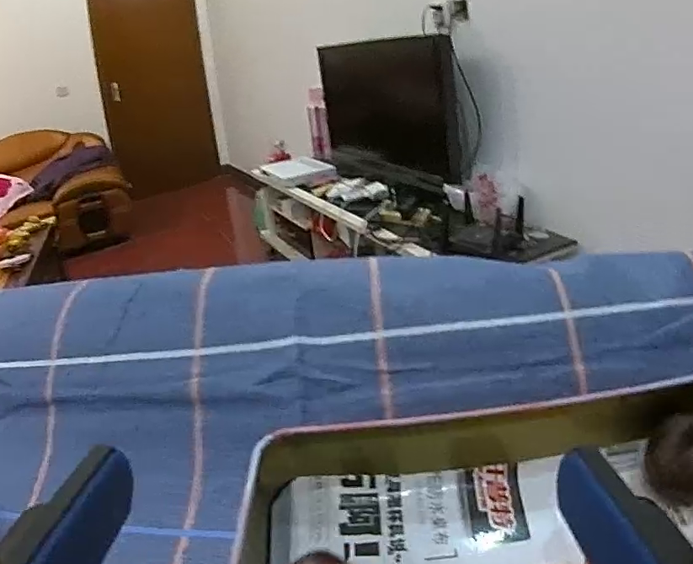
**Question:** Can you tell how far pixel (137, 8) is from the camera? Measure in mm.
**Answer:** 3546 mm

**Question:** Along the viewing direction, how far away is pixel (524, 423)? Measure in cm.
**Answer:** 18.6 cm

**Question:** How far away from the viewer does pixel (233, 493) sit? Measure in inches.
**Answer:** 8.2 in

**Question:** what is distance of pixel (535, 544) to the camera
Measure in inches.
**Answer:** 6.7 in

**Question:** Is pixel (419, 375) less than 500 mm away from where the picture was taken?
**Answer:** yes

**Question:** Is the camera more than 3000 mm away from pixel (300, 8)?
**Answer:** no

